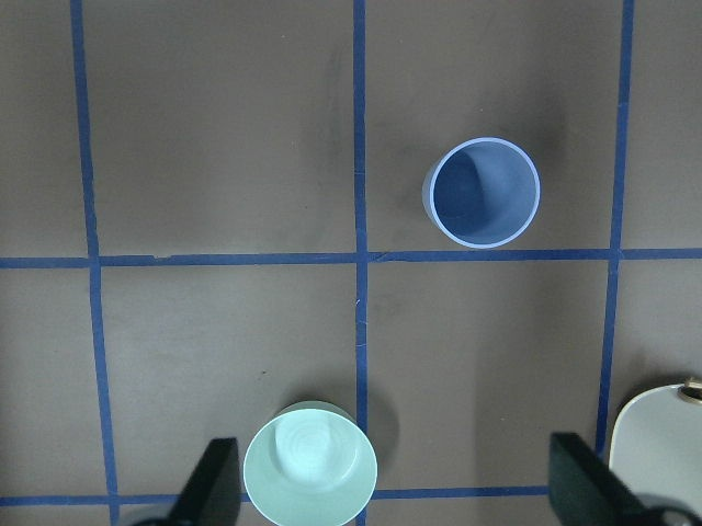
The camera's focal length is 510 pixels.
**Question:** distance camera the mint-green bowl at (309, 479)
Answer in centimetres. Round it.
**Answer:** Roughly 50 cm

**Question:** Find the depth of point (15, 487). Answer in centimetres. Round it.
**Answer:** Roughly 50 cm

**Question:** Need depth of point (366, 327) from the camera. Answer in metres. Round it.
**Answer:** Roughly 0.48 m

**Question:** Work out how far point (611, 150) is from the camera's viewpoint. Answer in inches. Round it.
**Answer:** Roughly 18 in

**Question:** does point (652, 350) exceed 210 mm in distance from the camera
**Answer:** Yes

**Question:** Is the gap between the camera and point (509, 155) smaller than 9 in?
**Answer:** No

